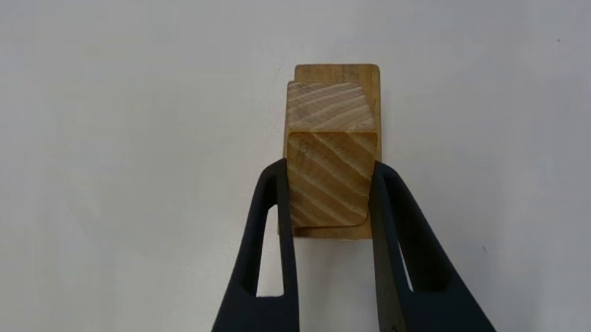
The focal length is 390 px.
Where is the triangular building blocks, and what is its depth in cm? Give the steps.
Location: (332, 166)
Edges: (331, 83), (331, 226)
Size in the image = 226 − 83 = 143 px
Actual size ≈ 4.5 cm
Depth = focal length × actual size ÷ size in the image = 390 × 4.5 ÷ 143 = 12.3 cm
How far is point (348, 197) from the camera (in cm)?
11.9
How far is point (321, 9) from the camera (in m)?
0.179
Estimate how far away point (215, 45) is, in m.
0.178
